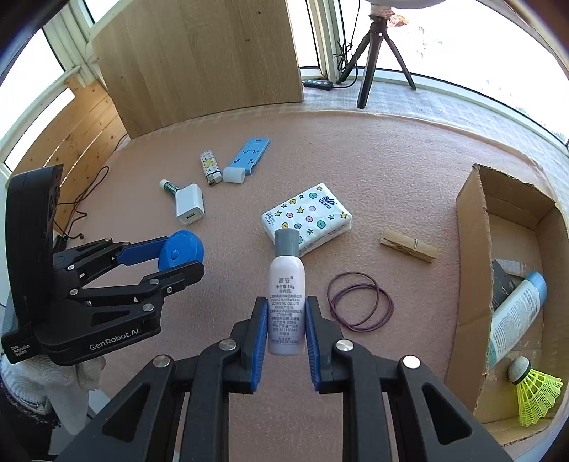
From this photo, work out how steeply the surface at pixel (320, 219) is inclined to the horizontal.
2°

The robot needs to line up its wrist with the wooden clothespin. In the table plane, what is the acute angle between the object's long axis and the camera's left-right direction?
28°

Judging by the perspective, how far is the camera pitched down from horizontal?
57°

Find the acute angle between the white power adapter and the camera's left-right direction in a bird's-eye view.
50°

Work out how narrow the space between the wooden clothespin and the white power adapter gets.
20.9 centimetres

